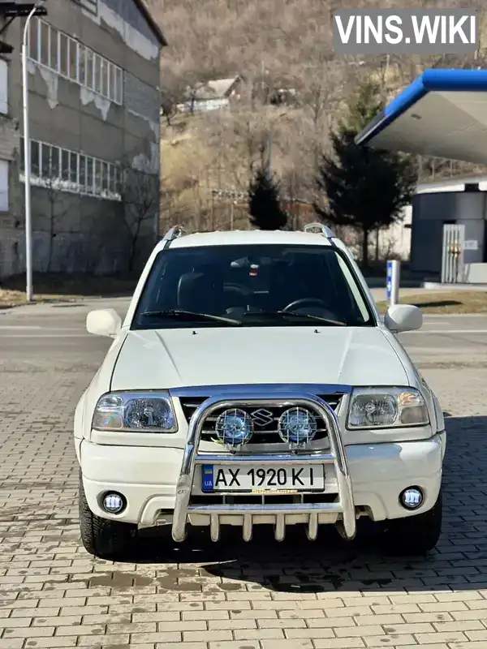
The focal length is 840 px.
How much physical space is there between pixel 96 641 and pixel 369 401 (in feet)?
5.52

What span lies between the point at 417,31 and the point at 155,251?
1605 inches

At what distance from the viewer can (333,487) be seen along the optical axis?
3984mm

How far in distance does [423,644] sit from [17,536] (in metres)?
2.60

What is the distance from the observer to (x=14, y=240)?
110ft

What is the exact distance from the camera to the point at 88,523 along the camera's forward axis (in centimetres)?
454

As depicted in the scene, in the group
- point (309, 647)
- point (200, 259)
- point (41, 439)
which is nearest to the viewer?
point (309, 647)

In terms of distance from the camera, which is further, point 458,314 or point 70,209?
point 70,209

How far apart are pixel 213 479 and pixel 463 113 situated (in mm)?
23854

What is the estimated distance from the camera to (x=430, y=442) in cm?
423

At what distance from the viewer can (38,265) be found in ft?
119

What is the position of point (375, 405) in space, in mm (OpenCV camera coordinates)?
(652, 400, 4148)

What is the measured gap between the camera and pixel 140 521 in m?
4.15

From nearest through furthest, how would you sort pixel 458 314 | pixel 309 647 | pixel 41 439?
pixel 309 647, pixel 41 439, pixel 458 314

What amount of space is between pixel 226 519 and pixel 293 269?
216cm

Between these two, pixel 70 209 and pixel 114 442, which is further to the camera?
pixel 70 209

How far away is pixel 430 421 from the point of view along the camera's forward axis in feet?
14.0

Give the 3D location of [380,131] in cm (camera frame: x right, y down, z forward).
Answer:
(494, -699, 3027)

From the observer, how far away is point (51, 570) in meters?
4.53

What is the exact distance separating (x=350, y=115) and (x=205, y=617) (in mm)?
51120

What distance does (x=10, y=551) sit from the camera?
4.84 meters

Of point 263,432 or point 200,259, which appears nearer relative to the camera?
point 263,432

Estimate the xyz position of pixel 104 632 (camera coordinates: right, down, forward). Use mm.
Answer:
(-623, 1380, 3756)
